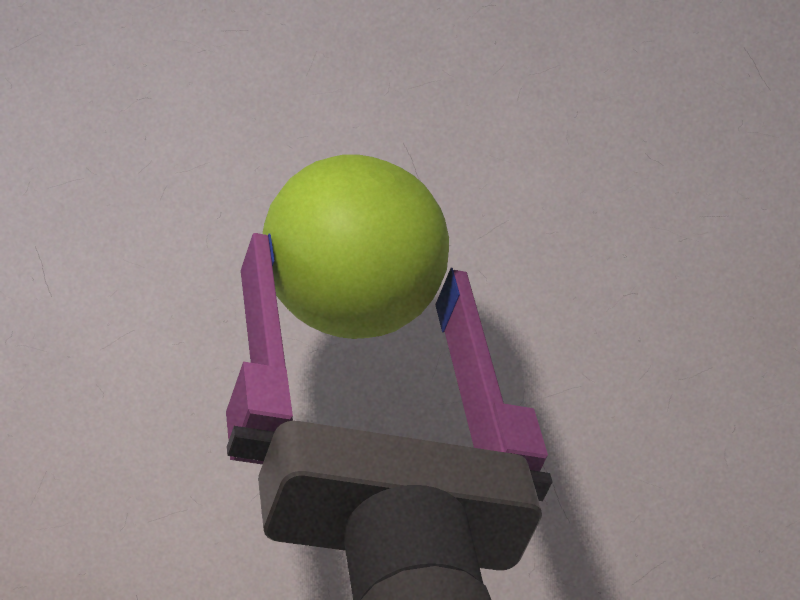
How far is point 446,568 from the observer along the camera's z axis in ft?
1.873

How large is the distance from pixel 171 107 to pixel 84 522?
0.794ft

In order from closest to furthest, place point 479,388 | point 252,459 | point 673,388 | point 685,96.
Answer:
point 252,459 → point 479,388 → point 673,388 → point 685,96

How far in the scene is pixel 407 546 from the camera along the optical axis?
22.80 inches

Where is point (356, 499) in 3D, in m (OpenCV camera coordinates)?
(-0.015, 0.070, 0.607)

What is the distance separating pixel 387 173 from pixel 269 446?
15.4cm

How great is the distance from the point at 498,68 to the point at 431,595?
44.4cm

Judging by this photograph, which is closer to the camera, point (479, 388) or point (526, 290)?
point (479, 388)

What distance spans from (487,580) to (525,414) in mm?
145

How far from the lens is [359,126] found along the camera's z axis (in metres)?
0.921

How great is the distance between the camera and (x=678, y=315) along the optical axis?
2.830 ft

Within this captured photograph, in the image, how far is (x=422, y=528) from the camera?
58.6cm

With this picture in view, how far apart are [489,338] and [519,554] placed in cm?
23.1

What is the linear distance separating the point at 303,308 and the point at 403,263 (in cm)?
4.7

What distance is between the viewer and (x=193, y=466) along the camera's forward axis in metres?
0.818

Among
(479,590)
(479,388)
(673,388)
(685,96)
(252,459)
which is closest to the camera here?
(479,590)

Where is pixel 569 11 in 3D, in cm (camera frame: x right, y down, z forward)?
(9.5, -16.1, 96.3)

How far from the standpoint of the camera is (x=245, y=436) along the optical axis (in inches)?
24.43

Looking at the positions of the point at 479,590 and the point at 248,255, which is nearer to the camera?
the point at 479,590

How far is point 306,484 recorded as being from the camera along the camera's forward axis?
59.9 cm

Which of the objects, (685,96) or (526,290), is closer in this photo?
(526,290)

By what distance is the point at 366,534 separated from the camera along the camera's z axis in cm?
59.2

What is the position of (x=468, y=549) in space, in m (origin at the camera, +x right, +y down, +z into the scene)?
(0.023, 0.085, 0.590)
